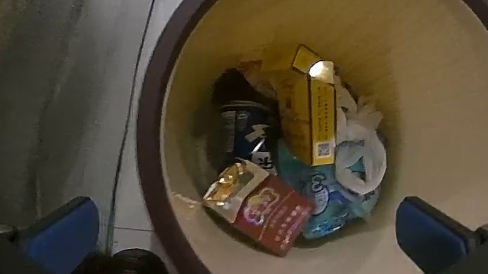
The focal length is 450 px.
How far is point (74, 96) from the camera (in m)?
0.42
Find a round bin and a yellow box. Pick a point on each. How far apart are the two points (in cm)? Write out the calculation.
Round bin: at (414, 34), depth: about 32.9 cm
Yellow box: at (303, 79), depth: about 35.6 cm
Gap across the image: about 9.1 cm
Depth gap = 35.6 - 32.9 = 2.7 cm
Straight-line distance = sqrt(gap across the image^2 + depth gap^2) = sqrt(9.1^2 + 2.7^2) = 9.5 cm
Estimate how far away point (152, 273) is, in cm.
65.4
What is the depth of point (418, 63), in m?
0.35
